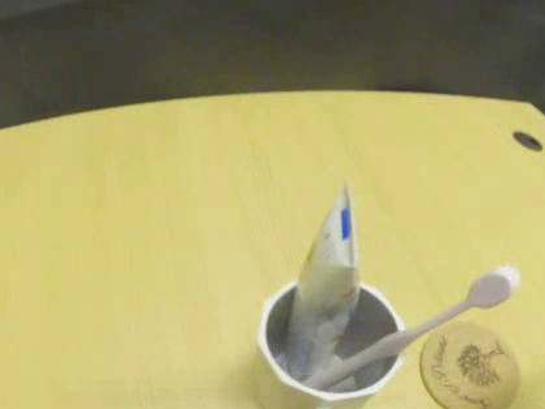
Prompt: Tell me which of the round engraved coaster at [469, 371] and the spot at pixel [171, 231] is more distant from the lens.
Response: the spot at pixel [171, 231]

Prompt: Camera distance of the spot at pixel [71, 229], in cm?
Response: 40.4 cm

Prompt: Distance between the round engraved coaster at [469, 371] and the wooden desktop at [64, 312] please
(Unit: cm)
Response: 35.1 cm

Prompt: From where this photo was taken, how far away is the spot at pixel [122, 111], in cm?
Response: 60.8 cm

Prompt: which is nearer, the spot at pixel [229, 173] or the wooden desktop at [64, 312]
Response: the wooden desktop at [64, 312]

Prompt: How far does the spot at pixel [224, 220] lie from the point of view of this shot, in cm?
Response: 42.7 cm

